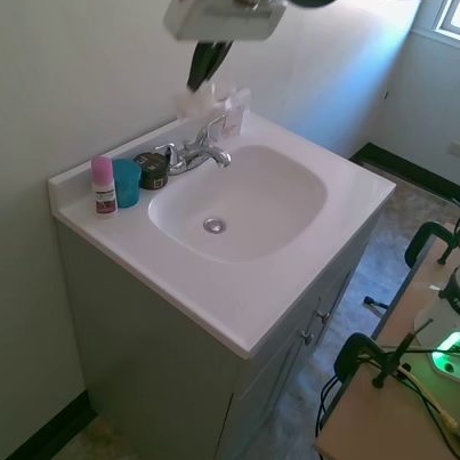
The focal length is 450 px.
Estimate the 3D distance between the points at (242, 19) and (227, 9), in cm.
3.9
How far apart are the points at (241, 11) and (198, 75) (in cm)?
12.0
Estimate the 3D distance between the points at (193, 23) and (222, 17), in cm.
4.9
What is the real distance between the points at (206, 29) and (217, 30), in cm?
2.3
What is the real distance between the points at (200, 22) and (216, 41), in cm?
6.7
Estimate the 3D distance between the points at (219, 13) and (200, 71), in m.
0.11
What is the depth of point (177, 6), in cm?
57.9
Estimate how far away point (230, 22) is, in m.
0.64
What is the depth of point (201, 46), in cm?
67.7
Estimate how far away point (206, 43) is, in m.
0.67
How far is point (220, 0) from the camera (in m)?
0.59
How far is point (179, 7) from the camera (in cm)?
57.7
